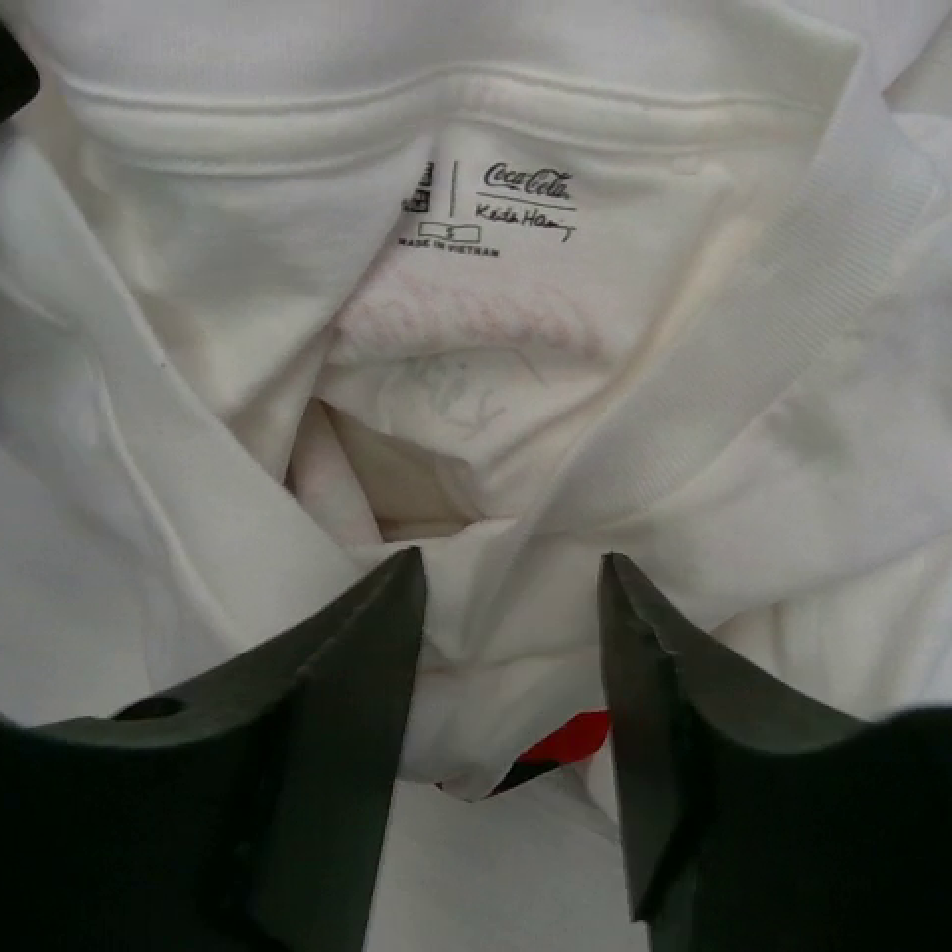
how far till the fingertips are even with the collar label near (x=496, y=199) about 5.0 cm
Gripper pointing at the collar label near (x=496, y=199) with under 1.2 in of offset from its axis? nope
